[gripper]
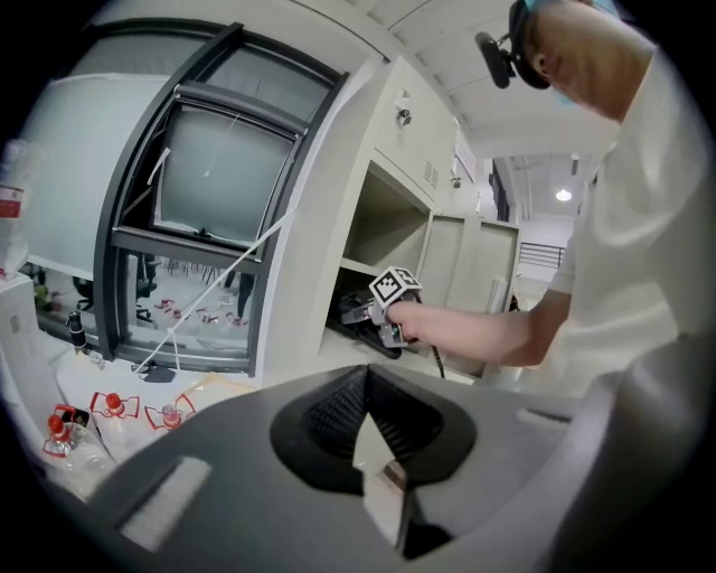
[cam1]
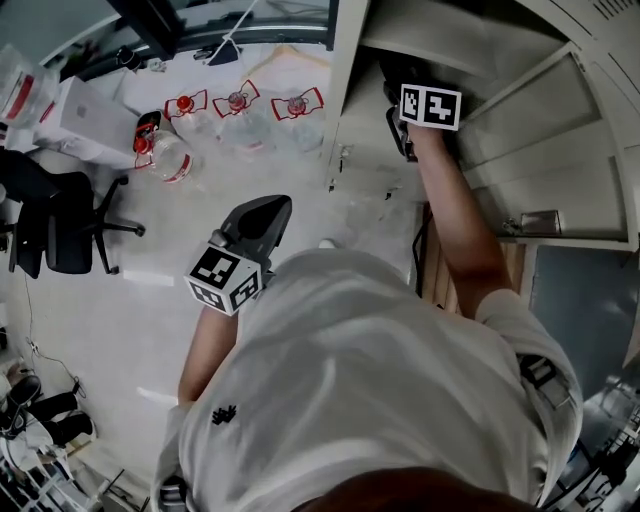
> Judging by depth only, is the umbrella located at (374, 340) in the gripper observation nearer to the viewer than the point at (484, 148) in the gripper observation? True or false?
true
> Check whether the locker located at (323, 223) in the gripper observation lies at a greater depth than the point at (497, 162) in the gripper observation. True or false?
false
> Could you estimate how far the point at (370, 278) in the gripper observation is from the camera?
64.8 centimeters
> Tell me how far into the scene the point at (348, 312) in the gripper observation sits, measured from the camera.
41.4 centimeters
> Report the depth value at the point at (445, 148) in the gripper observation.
44.6 centimeters
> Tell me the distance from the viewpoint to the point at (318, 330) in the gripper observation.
31.3 centimeters
